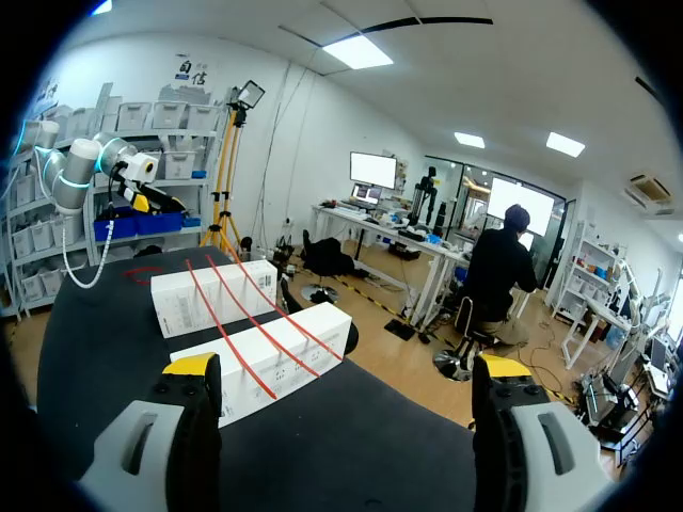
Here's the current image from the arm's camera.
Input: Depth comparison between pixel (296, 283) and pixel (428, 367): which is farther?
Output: pixel (296, 283)
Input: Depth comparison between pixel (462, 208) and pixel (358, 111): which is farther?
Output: pixel (462, 208)
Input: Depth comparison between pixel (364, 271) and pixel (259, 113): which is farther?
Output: pixel (364, 271)
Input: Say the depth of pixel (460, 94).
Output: 2.03 meters
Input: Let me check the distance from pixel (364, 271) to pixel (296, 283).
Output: 0.94 meters
